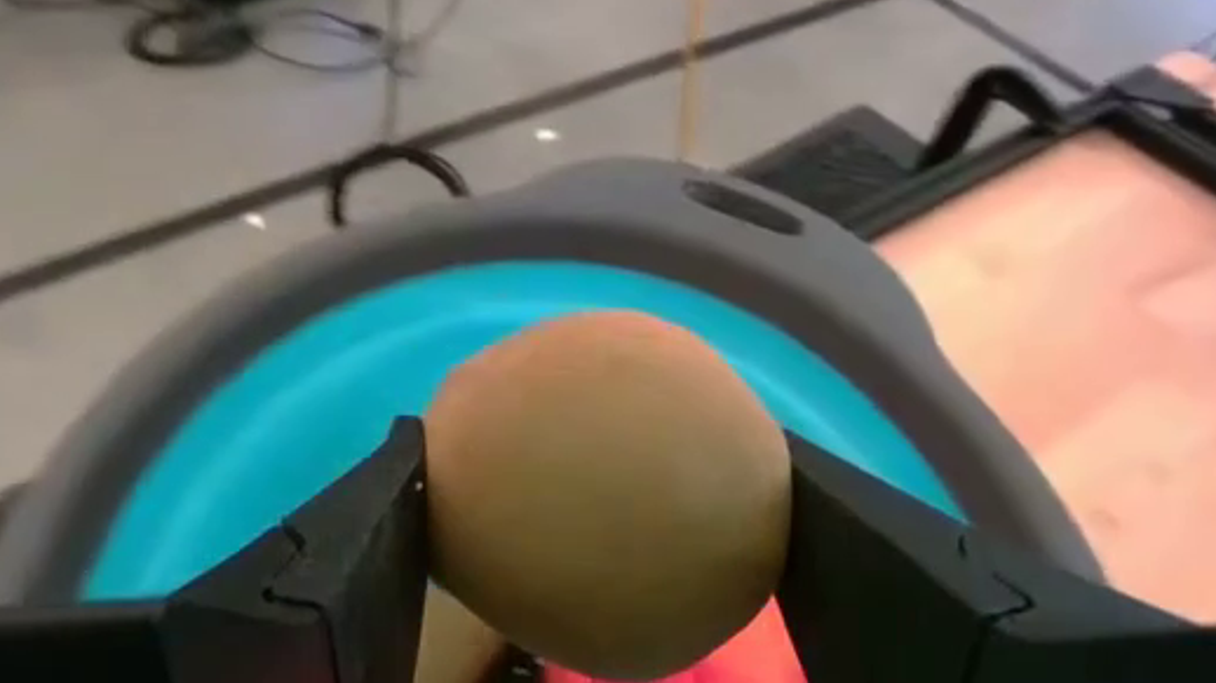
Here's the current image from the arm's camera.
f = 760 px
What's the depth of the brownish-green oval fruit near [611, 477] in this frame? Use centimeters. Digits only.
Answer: 8.6
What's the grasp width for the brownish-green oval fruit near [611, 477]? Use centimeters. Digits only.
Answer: 4.4
